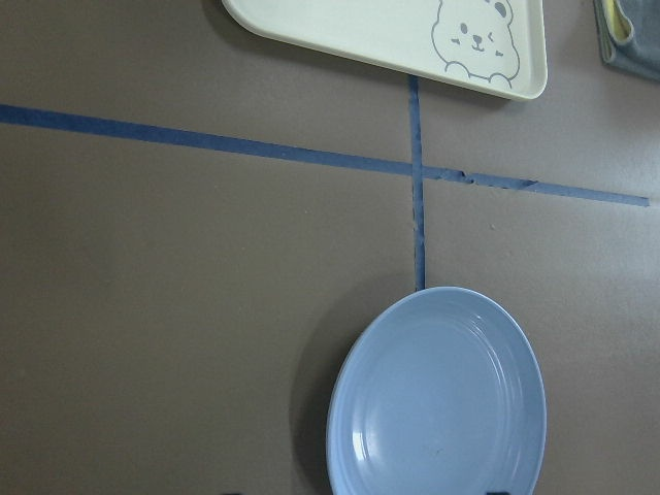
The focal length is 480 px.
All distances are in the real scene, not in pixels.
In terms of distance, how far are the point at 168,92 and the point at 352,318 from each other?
0.191 m

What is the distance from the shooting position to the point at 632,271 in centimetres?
50.5

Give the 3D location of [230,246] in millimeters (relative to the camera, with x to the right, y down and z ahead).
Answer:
(-64, -2, 305)

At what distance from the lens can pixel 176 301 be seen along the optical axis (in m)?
0.287

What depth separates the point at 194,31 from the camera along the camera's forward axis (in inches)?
12.01

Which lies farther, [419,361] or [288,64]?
[419,361]

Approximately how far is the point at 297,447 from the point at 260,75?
24.8cm

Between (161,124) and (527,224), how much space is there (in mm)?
321

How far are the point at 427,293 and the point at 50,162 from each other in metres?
0.248

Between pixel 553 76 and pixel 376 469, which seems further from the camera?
pixel 553 76

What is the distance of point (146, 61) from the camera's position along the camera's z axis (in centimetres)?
29.0

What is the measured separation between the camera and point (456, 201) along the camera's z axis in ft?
1.305

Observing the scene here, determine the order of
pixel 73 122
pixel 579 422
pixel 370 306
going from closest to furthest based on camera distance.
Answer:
pixel 73 122 → pixel 370 306 → pixel 579 422

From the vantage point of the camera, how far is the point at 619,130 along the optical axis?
0.515 meters

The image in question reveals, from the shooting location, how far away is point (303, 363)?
0.322m

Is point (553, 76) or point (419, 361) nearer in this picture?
point (419, 361)

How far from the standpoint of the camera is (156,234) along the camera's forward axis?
0.934 ft

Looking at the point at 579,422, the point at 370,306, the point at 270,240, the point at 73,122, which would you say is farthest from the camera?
the point at 579,422

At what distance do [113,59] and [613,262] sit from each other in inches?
18.98

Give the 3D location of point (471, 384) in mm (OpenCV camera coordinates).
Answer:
(112, 106, 380)

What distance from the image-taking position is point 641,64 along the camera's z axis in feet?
1.733

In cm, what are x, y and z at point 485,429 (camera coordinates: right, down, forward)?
(12.3, 14.2, 38.1)

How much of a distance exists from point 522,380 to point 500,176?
0.174m
